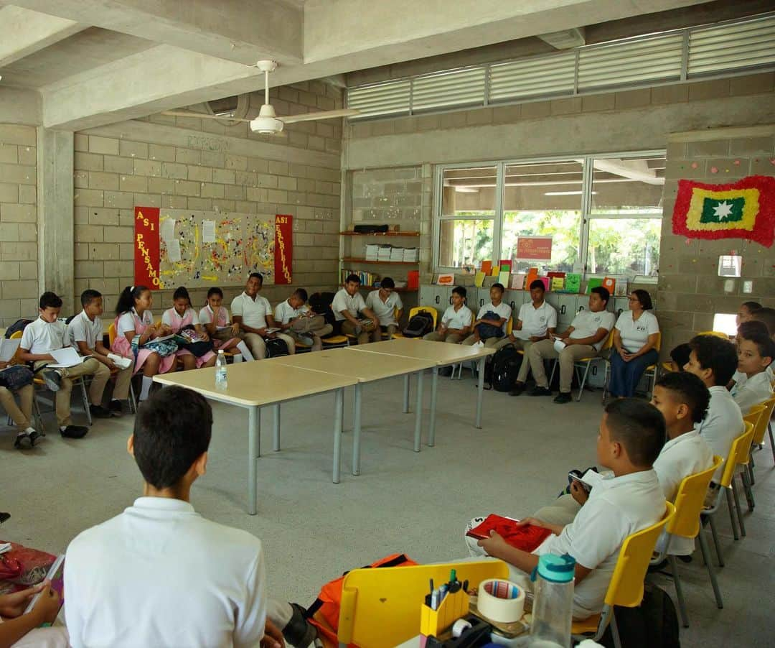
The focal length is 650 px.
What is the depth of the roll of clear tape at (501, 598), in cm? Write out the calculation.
Edge pixels: (476, 601), (525, 601)
Physical size ≈ 10.8 cm
Apparent size = 525 - 476 = 49 px
Depth = focal length * physical size / apparent size = 650 * 10.8 / 49 = 143.3 cm
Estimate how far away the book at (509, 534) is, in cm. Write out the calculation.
Edge pixels: (470, 525), (543, 542)
Physical size ≈ 27.2 cm
Apparent size = sqrt((543 - 470)^2 + (542 - 525)^2) = 75 px
Depth = focal length * physical size / apparent size = 650 * 27.2 / 75 = 235.7 cm
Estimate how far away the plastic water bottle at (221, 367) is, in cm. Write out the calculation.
Edge pixels: (221, 349), (221, 389)
Physical size ≈ 24.7 cm
Apparent size = 389 - 349 = 40 px
Depth = focal length * physical size / apparent size = 650 * 24.7 / 40 = 401.4 cm
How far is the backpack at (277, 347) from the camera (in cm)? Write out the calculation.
Edge pixels: (265, 348), (288, 348)
Physical size ≈ 26.1 cm
Apparent size = 288 - 265 = 23 px
Depth = focal length * physical size / apparent size = 650 * 26.1 / 23 = 737.6 cm
